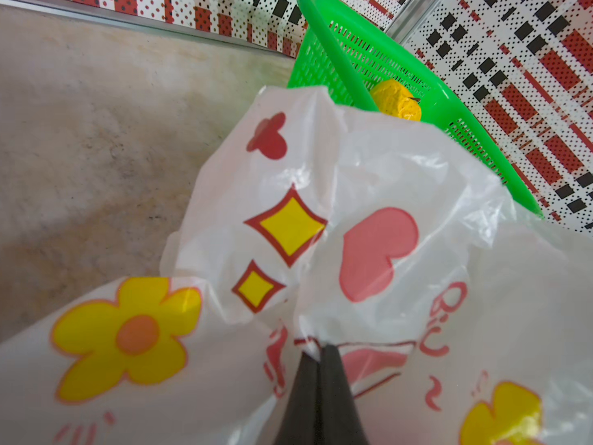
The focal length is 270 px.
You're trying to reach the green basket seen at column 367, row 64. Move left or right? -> right
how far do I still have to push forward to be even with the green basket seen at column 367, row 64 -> approx. 33.4 cm
